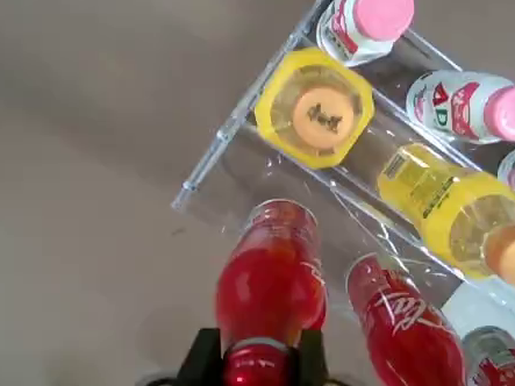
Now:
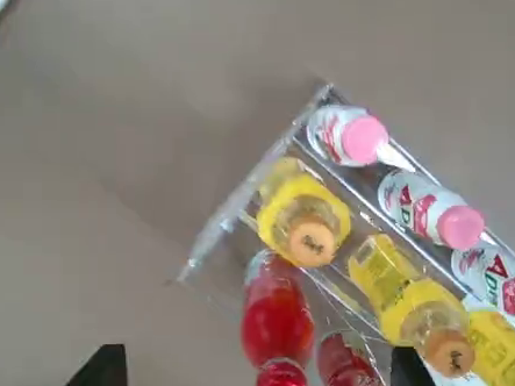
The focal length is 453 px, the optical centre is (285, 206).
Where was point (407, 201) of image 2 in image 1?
[443, 98]
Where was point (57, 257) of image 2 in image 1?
[56, 212]
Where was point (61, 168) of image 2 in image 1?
[46, 111]
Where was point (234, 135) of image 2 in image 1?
[233, 53]
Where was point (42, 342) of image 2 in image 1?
[54, 305]
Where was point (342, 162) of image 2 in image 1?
[358, 50]
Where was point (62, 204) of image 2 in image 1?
[53, 152]
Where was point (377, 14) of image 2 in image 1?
out of view
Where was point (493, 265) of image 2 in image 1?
out of view
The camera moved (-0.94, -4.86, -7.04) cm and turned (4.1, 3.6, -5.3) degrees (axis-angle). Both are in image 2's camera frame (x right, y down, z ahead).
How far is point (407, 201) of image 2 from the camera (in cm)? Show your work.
Match in image 1: (443, 98)
Lens distortion: small
With the camera's turn undone = (443, 98) rotated by (-4.1, -3.6, 5.3) degrees = (417, 147)
Shift in y = 147 − 201 = -54 px
Pixels from centre = 147 − 206 = -59 px
Depth = (focal length × move down − pixels from centre × move ahead) / shift = (453 × (-4.86) − (-59) × (-7.04)) / (-54) = (-2201.58 − 415.36) / (-54) = -2616.94 / (-54) = 48.5 cm
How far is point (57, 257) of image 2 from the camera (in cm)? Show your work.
Match in image 1: (56, 212)
Lens distortion: small
With the camera's turn undone = (56, 212) rotated by (-4.1, -3.6, 5.3) degrees = (18, 222)
Shift in x = 18 − 57 = -39 px
Pixels from centre = 18 − 285 = -267 px
Depth = (focal length × move right − pixels from centre × move ahead) / shift = (453 × (-0.94) − (-267) × (-7.04)) / (-39) = (-425.82 − 1879.68) / (-39) = -2305.5 / (-39) = 59.1 cm
